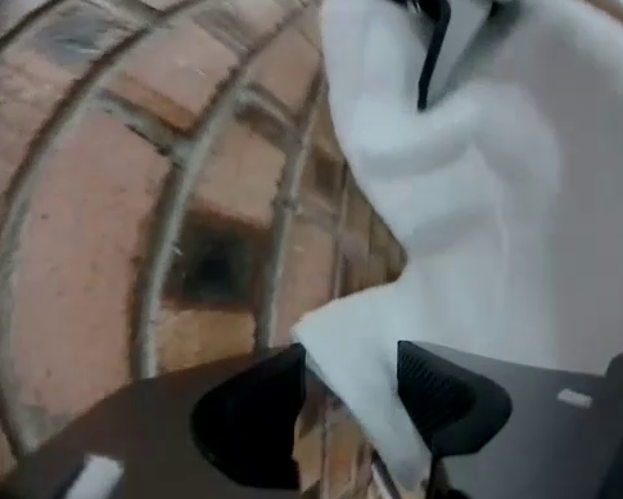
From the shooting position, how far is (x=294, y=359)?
0.086m

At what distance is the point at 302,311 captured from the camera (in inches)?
4.94

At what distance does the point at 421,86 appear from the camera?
96 mm

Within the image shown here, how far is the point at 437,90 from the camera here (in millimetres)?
93

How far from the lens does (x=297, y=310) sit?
0.402 ft

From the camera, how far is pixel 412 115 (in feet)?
0.371
